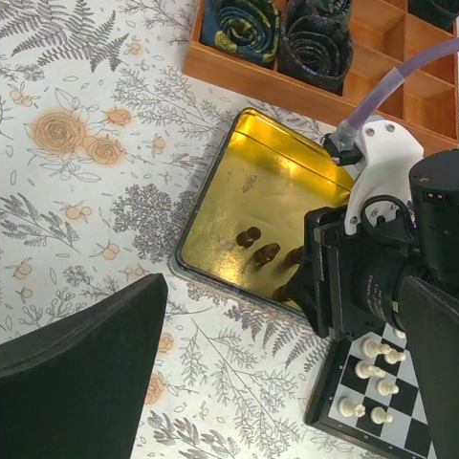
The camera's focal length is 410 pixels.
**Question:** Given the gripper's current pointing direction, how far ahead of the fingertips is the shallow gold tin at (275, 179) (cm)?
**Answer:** Roughly 25.3 centimetres.

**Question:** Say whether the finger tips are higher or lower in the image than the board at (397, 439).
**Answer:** The finger tips are higher in the image.

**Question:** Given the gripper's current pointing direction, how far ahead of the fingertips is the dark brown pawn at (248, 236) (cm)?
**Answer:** Roughly 17.1 centimetres.

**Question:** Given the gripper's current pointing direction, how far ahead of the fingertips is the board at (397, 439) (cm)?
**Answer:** Roughly 2.7 centimetres.

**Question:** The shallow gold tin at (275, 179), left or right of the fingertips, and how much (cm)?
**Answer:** 1.4 centimetres to the left, more or less.

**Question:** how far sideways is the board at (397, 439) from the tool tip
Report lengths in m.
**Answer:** Around 0.112 metres to the right.

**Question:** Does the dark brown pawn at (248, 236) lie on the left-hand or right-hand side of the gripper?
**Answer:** Looks like left.

